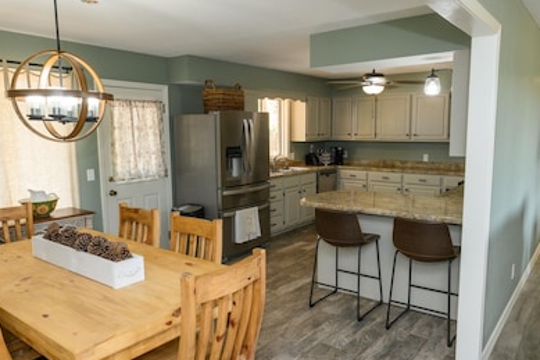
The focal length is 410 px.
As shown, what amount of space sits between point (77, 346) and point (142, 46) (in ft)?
11.6

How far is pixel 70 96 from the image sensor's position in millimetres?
2144

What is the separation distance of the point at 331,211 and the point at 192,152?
2.22 meters

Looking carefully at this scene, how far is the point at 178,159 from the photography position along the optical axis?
196 inches

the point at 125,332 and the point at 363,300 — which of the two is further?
the point at 363,300

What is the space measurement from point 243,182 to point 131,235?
6.75ft

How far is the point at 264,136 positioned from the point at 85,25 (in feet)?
7.58

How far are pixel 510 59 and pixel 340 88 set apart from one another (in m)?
4.62

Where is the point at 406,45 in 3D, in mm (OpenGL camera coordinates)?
(1082, 1068, -3205)

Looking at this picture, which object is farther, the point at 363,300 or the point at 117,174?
the point at 117,174

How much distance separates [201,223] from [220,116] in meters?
2.21

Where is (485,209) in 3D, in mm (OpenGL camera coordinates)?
(1273, -172, -2366)

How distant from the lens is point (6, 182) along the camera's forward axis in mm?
3687

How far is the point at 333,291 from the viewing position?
149 inches

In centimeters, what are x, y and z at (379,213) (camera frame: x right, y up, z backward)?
(85, -26, -314)

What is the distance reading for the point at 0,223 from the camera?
3128 mm

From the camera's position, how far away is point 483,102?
7.54ft

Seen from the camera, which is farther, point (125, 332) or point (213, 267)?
point (213, 267)

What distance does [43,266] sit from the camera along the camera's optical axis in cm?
229

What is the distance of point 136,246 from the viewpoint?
264 centimetres

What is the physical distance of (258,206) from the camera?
5.12 meters

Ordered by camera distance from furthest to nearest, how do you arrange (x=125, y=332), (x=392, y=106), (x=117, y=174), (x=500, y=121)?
(x=392, y=106) > (x=117, y=174) > (x=500, y=121) > (x=125, y=332)

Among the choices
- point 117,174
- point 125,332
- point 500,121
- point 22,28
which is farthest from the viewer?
point 117,174
